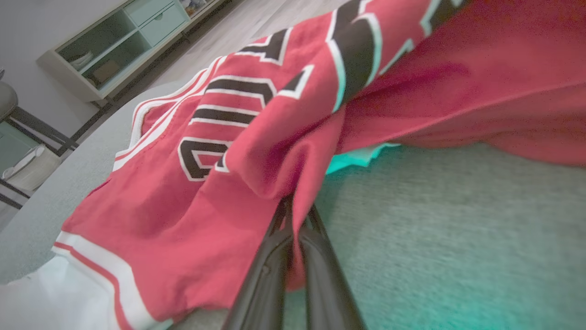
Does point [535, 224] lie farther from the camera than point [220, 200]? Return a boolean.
false

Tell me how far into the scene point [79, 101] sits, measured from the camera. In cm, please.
approximately 160.7 cm

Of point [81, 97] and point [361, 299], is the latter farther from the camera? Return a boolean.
false

